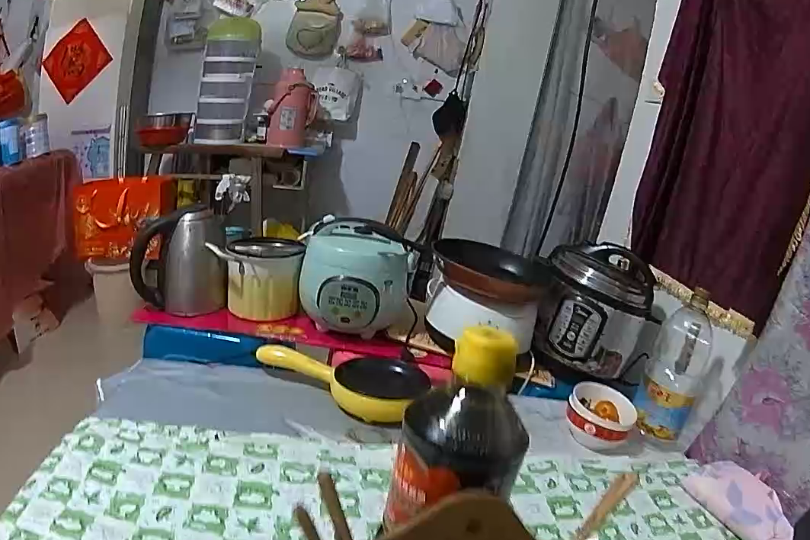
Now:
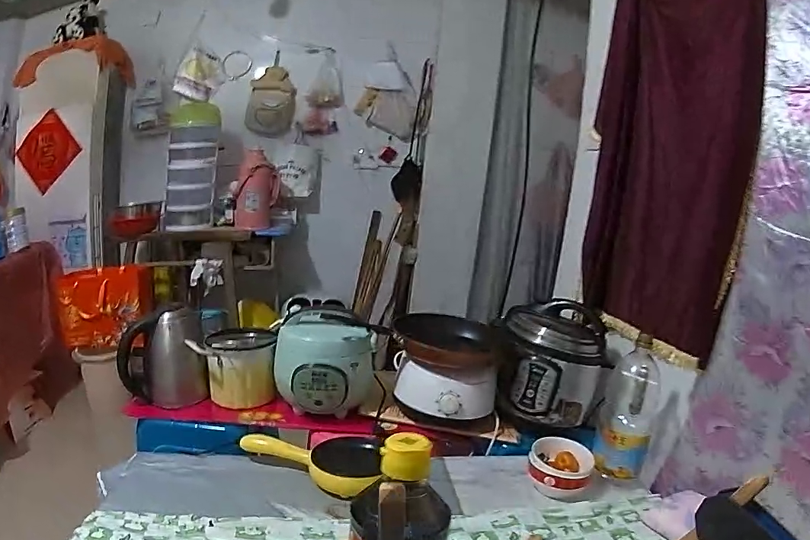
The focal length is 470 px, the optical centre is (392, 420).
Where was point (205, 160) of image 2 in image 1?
[241, 75]
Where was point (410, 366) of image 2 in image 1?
[447, 292]
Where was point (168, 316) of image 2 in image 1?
[189, 218]
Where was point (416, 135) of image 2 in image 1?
[464, 71]
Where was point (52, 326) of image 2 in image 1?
[66, 236]
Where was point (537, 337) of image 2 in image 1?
[584, 278]
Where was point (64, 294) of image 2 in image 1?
[81, 203]
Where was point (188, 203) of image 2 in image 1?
[220, 117]
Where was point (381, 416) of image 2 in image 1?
[410, 341]
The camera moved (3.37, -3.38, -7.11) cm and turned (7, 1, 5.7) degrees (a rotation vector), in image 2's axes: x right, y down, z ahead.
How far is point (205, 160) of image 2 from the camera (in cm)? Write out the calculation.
Match in image 1: (241, 75)
Lens distortion: too large to triangulate
Depth: about 168.1 cm
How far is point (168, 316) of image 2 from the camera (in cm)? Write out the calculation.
Match in image 1: (189, 218)
Lens distortion: too large to triangulate
Depth: about 90.4 cm
